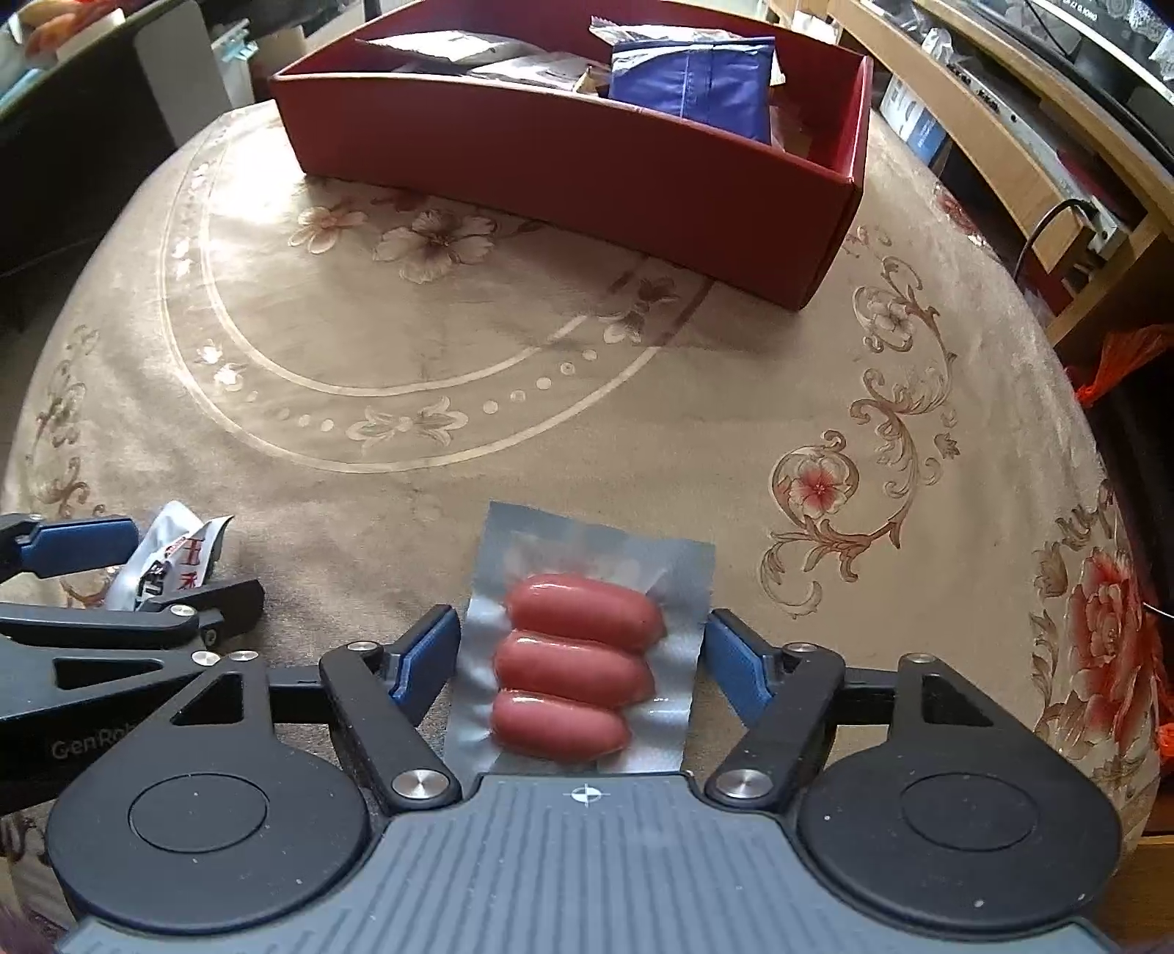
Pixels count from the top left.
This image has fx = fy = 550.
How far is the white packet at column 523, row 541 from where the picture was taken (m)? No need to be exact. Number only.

0.14

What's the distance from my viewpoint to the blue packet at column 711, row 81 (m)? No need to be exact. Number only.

0.18

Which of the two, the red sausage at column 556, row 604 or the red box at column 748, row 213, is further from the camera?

red box

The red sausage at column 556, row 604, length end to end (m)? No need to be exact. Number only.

0.04

